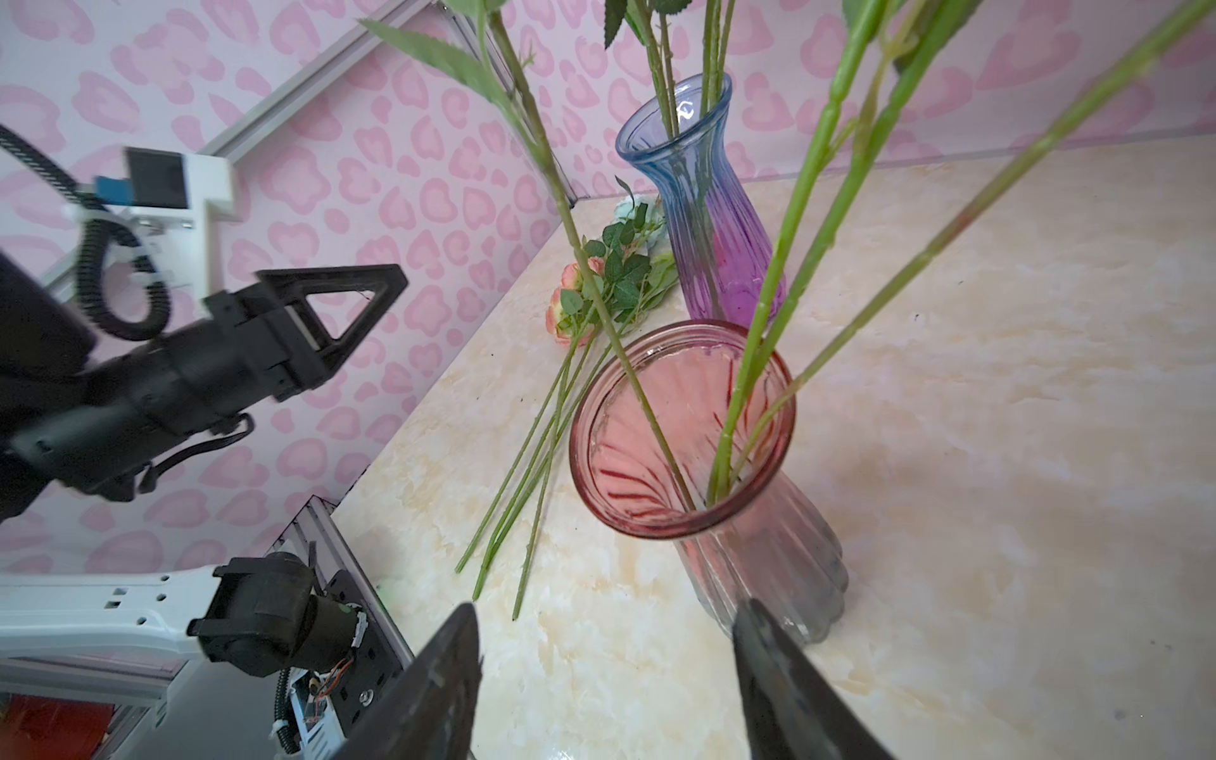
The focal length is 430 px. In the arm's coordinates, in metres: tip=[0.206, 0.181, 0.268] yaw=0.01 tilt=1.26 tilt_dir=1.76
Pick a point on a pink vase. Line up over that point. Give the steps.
Pink vase: pixel (757, 547)
Where the gripper would land: (803, 736)
Offset right in the image ≈ 0.020 m, ignoring height (the point only appears left of the landing spot because of the viewpoint)
Offset up in the image ≈ 0.059 m
Image right, in the arm's axes = (cos(yaw), sin(yaw)) = (cos(0.01), sin(0.01)) = (1.000, 0.010)
Image up, in the arm's axes = (-sin(yaw), cos(yaw)) = (-0.010, 1.000)
Move = offset right × image right + offset up × image up = 0.020 × (1.000, 0.010) + 0.059 × (-0.010, 1.000) = (0.019, 0.059) m
Goal = tip + move = (0.206, 0.181) + (0.019, 0.059) = (0.225, 0.240) m
Distance to move = √(0.019² + 0.059²) = 0.062 m
Lined up already (within 0.02 m)? 0.062 ≥ 0.02, so no
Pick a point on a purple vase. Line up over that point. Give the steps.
Purple vase: pixel (719, 239)
Where the gripper would land: (803, 736)
Offset right in the image ≈ 0.049 m, ignoring height (the point only appears left of the landing spot because of the viewpoint)
Offset up in the image ≈ 0.330 m
Image right, in the arm's axes = (cos(yaw), sin(yaw)) = (cos(0.01), sin(0.01)) = (1.000, 0.010)
Image up, in the arm's axes = (-sin(yaw), cos(yaw)) = (-0.010, 1.000)
Move = offset right × image right + offset up × image up = 0.049 × (1.000, 0.010) + 0.330 × (-0.010, 1.000) = (0.046, 0.330) m
Goal = tip + move = (0.206, 0.181) + (0.046, 0.330) = (0.252, 0.511) m
Distance to move = √(0.046² + 0.330²) = 0.333 m
Lined up already (within 0.02 m)? 0.333 ≥ 0.02, so no
